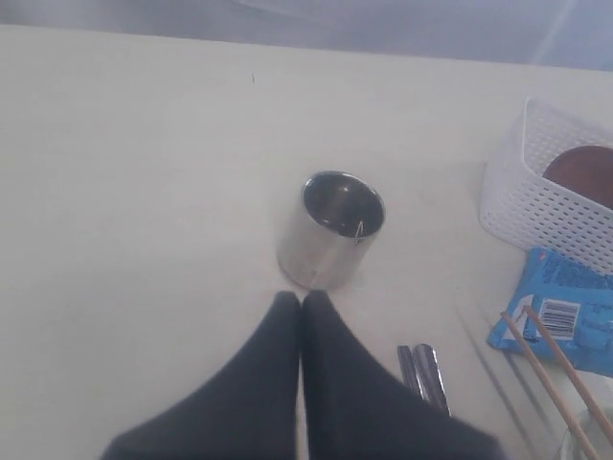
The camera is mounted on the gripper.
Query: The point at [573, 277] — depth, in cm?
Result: 41.8 cm.
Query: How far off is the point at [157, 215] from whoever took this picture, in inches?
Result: 16.3 in.
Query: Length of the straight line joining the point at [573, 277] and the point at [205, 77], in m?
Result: 0.446 m.
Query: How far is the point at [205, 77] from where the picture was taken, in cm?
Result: 57.3 cm.
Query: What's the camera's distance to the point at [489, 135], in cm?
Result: 63.7 cm.
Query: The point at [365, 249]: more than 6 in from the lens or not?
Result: Yes.
